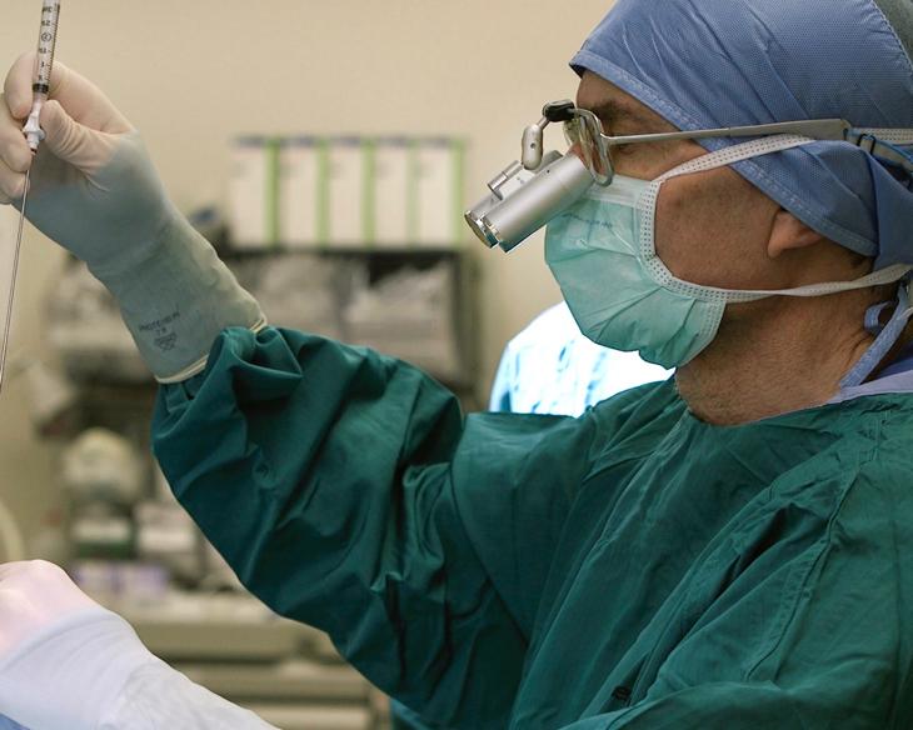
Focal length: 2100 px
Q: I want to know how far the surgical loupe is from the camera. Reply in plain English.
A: As far as I can tell, the surgical loupe is 1131 mm from the camera.
